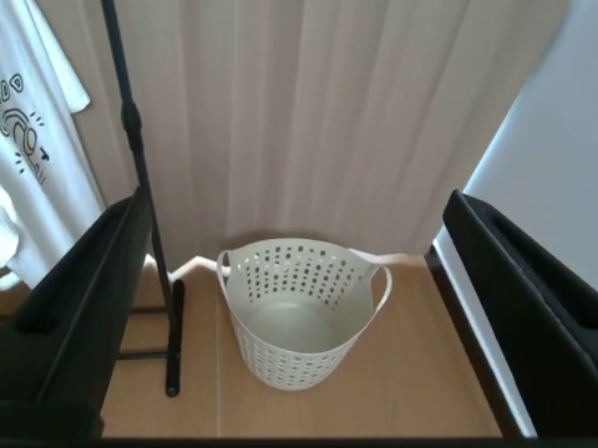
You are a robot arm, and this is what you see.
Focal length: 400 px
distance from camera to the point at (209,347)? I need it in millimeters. 1251mm
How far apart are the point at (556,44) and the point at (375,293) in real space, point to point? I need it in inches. 28.8in
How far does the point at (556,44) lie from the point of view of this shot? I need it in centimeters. 97.1cm
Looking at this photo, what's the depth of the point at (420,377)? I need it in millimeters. 1242mm
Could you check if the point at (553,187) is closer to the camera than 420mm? no
